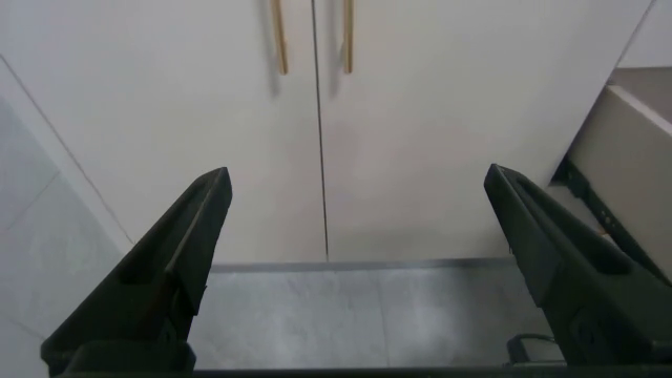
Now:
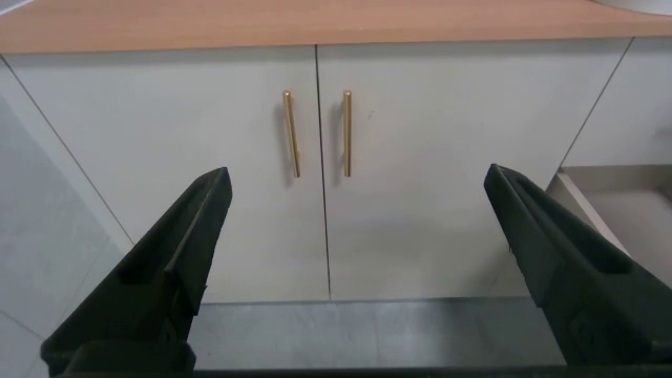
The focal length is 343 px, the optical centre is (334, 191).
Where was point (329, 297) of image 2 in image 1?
[326, 259]
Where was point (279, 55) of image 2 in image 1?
out of view
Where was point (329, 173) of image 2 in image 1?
[324, 75]
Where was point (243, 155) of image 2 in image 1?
[216, 44]
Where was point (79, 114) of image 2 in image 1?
out of view
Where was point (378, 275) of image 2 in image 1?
[384, 228]
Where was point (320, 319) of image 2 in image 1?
[317, 288]
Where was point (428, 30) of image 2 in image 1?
out of view
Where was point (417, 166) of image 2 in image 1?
[434, 65]
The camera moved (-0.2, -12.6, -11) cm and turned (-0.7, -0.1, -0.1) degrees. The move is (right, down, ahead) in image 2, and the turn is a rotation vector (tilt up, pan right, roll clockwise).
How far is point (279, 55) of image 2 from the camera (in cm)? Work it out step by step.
Same point in image 1: out of view, so can't triangulate
Depth by eye ~ 39.8 cm
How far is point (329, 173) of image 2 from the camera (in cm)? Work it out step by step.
Same point in image 1: (324, 75)
Lens distortion: small
Corrected for the turn = (324, 75) rotated by (0.7, 0.1, 0.1) degrees = (325, 70)
Disparity in y = 70 - 173 = -103 px
Pixels from centre = 70 - 191 = -121 px
Depth = (focal length * move down - pixels from centre * move ahead) / disparity = (343 * (-12.6) - (-121) * (-11)) / (-103) = (-4321.8 - 1331) / (-103) = -5652.8 / (-103) = 54.9 cm
